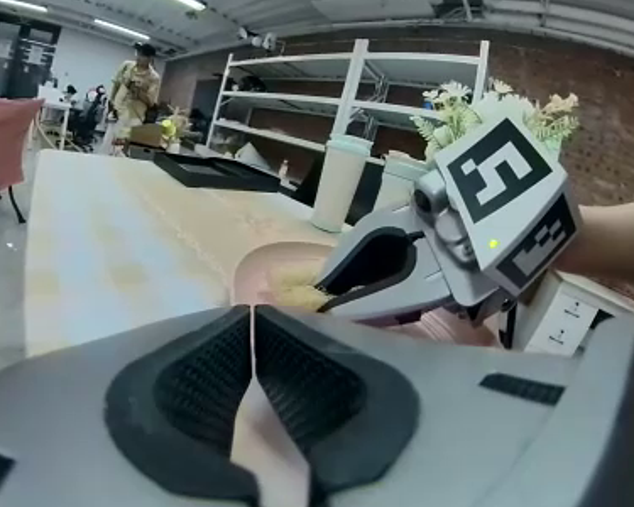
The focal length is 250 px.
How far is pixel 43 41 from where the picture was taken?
2111mm

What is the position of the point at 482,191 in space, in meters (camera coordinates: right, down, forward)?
(0.099, -0.031, 0.143)

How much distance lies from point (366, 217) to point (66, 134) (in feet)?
17.845

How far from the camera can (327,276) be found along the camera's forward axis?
226 millimetres

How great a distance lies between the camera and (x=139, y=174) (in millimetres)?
431

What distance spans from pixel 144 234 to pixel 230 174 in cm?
49.5

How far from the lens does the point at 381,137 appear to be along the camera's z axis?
2426mm

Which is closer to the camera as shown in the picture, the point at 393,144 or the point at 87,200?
the point at 87,200

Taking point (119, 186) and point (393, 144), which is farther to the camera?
point (393, 144)

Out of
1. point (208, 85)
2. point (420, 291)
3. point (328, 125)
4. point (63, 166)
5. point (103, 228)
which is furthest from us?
point (208, 85)

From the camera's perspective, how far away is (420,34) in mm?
1996

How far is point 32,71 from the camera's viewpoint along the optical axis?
2.302 m

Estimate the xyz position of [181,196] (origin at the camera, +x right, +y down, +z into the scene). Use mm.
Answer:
(-241, -95, 408)

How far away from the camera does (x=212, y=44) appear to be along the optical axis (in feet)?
11.638

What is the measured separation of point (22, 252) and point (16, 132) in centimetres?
70.7

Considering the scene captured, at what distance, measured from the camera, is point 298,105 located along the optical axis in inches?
101.12

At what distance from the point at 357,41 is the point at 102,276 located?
8.061 ft

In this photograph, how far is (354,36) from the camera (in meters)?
2.337

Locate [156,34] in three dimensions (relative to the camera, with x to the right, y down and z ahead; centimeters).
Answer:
(-317.2, -445.0, 327.3)

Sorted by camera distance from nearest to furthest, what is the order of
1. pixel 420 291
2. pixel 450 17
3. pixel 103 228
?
pixel 420 291 → pixel 103 228 → pixel 450 17

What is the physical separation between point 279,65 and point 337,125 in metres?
1.266

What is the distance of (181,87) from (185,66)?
1.654 feet
